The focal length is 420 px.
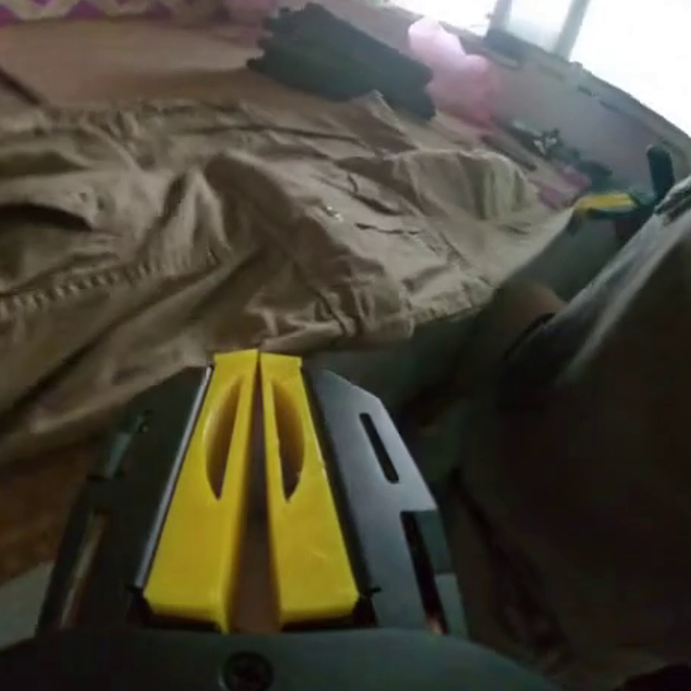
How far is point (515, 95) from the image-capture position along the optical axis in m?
1.858

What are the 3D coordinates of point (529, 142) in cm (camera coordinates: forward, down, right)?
(163.4, -84.3, 80.4)

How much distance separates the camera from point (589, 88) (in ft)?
5.517

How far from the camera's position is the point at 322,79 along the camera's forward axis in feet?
3.453

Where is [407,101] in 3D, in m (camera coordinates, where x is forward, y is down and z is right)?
(1.171, -0.725, 0.209)

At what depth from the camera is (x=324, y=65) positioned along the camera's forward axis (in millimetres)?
1032

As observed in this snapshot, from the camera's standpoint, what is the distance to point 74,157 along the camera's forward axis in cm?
43.9

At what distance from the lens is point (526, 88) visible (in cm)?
182.0

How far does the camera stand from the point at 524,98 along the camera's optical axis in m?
1.845

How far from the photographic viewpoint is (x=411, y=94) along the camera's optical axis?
115.7 centimetres

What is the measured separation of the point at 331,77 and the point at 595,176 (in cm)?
127.2

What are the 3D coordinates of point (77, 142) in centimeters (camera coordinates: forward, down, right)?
(47.3, -28.8, -35.9)

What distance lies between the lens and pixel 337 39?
1.007 m
